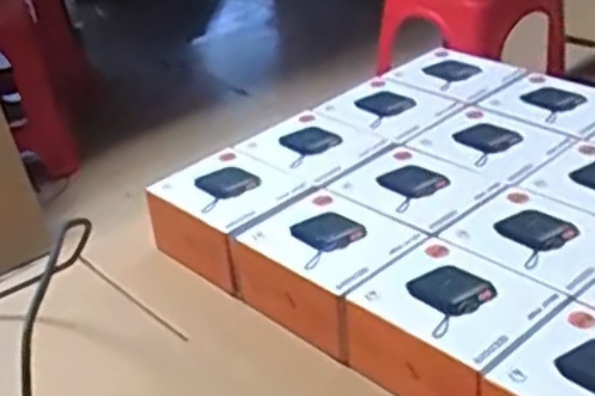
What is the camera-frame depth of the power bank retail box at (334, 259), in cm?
65.4
